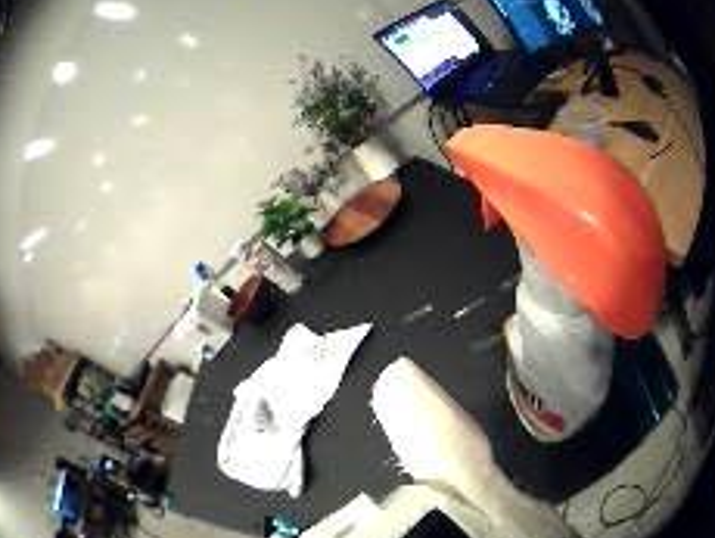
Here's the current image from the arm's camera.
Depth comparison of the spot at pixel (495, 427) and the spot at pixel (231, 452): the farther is the spot at pixel (231, 452).
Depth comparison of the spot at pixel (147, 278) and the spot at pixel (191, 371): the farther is the spot at pixel (191, 371).
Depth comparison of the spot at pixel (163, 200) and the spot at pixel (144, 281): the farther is the spot at pixel (144, 281).
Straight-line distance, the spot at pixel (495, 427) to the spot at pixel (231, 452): 0.50 meters.
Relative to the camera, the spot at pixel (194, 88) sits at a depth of 0.55 meters.
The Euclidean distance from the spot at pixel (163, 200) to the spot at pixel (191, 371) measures 1.34 meters.
